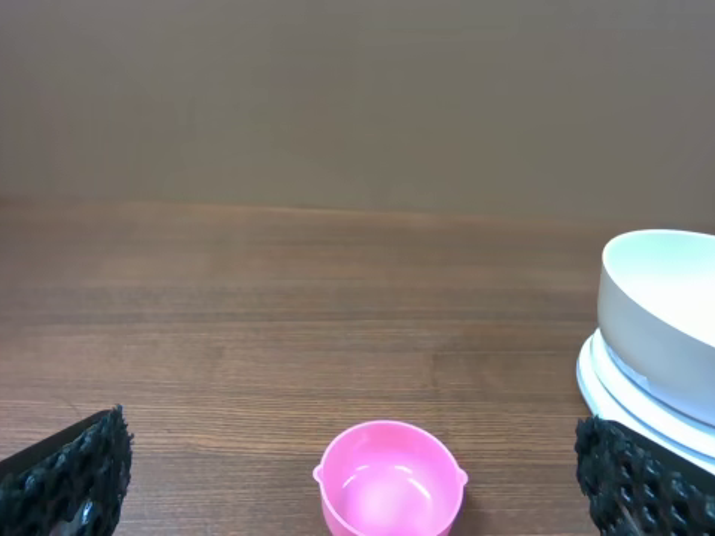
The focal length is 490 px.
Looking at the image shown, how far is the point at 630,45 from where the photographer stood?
20.74 inches

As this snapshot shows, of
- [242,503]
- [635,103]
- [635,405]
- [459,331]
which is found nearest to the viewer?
[242,503]

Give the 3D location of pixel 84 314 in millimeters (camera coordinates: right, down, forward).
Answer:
(-225, 39, 400)

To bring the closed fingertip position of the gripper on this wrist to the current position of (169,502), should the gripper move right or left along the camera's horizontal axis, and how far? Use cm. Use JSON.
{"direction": "left", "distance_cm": 10.3}

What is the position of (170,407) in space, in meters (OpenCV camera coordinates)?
(-0.123, 0.092, 0.319)

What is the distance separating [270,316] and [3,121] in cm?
41.7

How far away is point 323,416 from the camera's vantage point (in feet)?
1.050

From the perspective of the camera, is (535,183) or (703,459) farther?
(535,183)

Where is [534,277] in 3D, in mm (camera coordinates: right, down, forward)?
(182, 10, 495)

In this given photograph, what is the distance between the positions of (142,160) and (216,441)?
40.9 centimetres

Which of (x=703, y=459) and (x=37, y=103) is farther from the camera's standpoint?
(x=37, y=103)

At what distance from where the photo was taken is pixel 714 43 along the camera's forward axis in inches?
20.76

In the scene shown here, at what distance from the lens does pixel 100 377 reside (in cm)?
34.0

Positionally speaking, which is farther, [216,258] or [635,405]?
[216,258]

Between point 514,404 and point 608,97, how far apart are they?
410 millimetres

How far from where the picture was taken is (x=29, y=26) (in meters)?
0.507

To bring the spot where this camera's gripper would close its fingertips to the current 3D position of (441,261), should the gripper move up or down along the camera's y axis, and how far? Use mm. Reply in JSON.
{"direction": "up", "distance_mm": 41}

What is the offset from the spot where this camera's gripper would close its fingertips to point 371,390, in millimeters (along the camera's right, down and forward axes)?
(9, 53, 247)

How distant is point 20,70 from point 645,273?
0.650m

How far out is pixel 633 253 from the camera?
13.86 inches

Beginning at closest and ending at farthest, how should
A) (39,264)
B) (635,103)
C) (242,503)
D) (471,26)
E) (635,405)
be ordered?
1. (242,503)
2. (635,405)
3. (39,264)
4. (471,26)
5. (635,103)

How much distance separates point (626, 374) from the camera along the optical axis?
30.4cm

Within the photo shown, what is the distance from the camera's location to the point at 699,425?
0.892 feet

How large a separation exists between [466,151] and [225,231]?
30.2cm

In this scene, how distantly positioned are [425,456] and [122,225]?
17.07 inches

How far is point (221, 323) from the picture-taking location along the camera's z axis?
0.400 m

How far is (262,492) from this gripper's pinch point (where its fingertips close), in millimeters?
204
